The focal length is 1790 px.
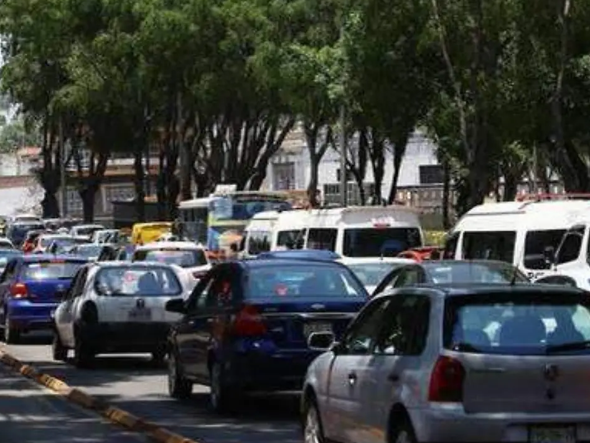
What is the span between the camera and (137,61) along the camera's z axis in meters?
58.3

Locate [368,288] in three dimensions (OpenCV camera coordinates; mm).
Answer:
(1033, 934, 25151)

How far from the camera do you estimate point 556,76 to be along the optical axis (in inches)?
1625

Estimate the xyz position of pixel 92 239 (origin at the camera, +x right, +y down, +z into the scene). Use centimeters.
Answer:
(-611, 54, 5394)

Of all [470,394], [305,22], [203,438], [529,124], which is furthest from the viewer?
[305,22]

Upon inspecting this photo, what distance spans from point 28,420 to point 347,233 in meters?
14.6

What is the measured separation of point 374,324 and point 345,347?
447 mm

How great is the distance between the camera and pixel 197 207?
5427 centimetres

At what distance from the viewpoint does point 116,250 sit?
134 ft

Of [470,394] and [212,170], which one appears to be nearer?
[470,394]

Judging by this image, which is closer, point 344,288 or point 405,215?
point 344,288

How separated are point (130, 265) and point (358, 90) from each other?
20.7 metres

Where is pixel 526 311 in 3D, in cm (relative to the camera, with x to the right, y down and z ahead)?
(159, 62, 1237)

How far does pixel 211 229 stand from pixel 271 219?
1272 cm

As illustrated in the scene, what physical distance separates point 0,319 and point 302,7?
2116 centimetres

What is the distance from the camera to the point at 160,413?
19.7 metres

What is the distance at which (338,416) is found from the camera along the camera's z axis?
543 inches

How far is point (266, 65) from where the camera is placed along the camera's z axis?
51.9 m

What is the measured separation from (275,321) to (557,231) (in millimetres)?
10291

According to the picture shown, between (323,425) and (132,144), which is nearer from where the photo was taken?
(323,425)

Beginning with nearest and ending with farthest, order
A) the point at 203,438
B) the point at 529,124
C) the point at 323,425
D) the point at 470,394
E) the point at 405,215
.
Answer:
the point at 470,394
the point at 323,425
the point at 203,438
the point at 405,215
the point at 529,124

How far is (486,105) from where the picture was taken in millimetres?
41120

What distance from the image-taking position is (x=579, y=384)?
12.1 m
